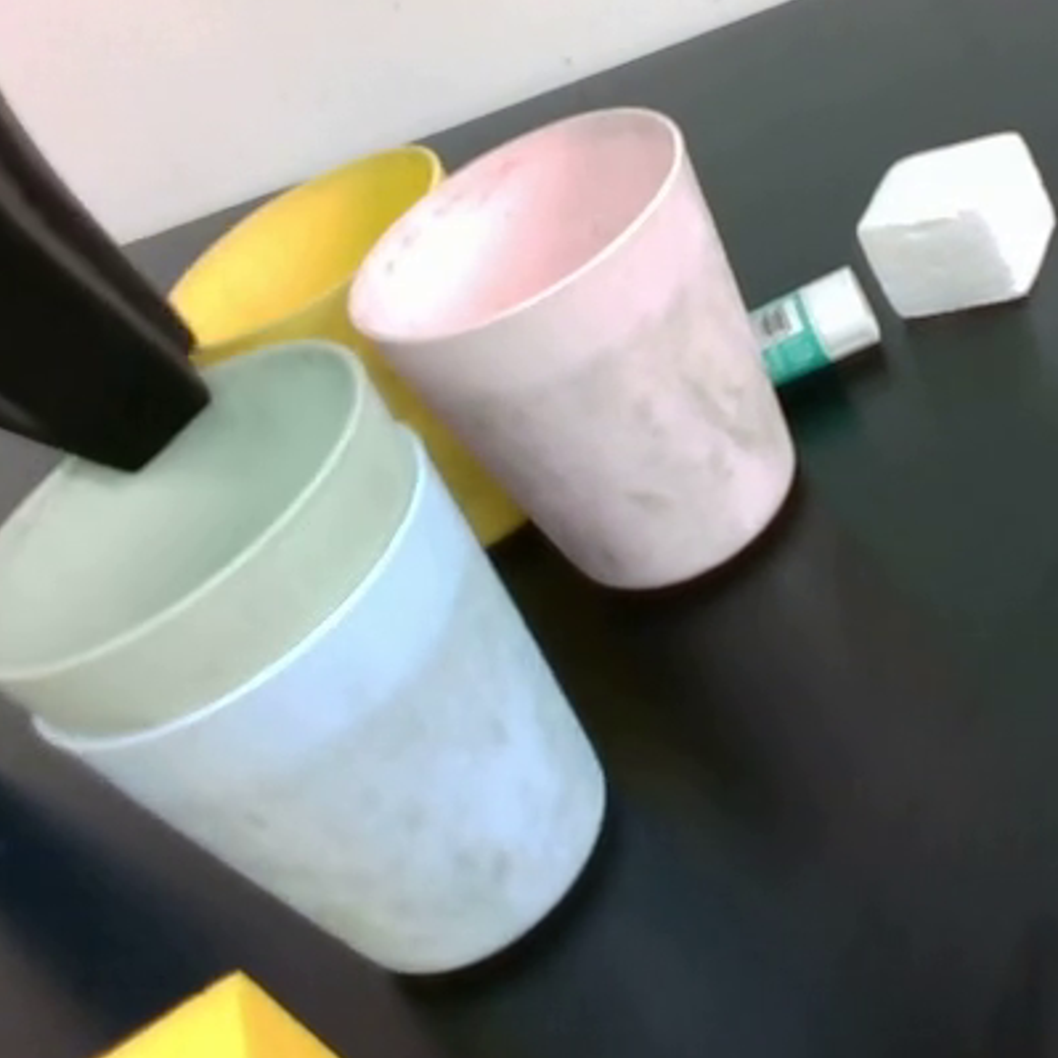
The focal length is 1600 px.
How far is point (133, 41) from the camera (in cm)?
72.0
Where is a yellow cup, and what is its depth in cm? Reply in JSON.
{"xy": [271, 282], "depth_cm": 42.8}
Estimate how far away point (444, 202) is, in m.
0.385
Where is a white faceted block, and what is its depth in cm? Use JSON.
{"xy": [955, 232], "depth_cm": 40.4}
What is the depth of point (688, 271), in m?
0.343
